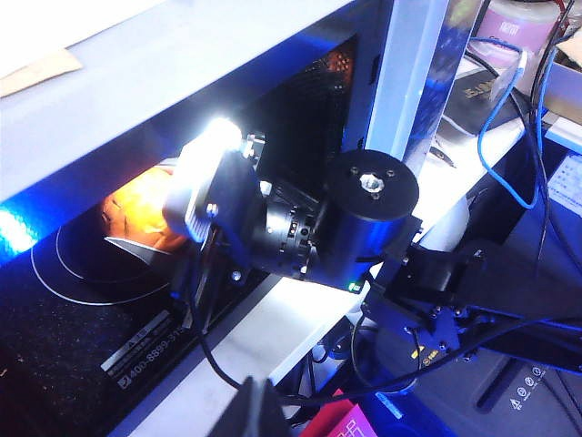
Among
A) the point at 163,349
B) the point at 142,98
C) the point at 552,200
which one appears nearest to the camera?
the point at 142,98

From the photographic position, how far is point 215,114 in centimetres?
17.2

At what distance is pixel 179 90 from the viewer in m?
0.155

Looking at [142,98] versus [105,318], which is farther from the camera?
[105,318]

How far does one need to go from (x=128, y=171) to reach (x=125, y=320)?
217 millimetres

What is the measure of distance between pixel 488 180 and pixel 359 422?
0.428 m

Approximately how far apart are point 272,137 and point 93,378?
244 mm

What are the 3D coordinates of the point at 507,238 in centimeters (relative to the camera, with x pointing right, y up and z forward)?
(34.9, -3.3, 69.3)

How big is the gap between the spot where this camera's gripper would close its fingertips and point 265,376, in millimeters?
291

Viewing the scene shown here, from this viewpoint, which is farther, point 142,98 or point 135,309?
point 135,309

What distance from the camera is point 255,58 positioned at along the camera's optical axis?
0.569 ft

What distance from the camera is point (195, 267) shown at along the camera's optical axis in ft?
0.948

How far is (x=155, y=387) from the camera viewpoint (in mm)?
305

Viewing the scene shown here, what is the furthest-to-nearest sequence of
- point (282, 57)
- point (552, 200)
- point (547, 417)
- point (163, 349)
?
point (552, 200), point (547, 417), point (163, 349), point (282, 57)

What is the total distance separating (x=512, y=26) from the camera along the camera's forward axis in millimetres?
642

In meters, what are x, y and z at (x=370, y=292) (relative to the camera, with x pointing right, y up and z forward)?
(0.052, -0.053, 0.300)

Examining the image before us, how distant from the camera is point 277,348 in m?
0.382

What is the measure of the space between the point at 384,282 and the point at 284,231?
0.264ft

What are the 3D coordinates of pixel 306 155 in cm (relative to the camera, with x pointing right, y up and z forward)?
(0.7, 5.8, 37.5)

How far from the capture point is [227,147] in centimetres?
24.3

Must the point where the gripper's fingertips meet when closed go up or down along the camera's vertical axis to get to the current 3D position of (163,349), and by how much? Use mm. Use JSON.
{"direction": "down", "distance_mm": 62}

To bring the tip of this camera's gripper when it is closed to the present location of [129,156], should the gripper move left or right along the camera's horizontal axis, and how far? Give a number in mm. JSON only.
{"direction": "left", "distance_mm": 51}

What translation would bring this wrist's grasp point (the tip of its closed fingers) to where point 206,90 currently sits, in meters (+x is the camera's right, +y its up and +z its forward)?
(-0.026, 0.088, 0.066)

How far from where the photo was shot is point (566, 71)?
1.857 ft

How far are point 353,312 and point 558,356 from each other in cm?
33.9

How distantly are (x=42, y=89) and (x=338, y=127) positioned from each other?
21.5 centimetres

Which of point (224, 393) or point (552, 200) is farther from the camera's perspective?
point (552, 200)
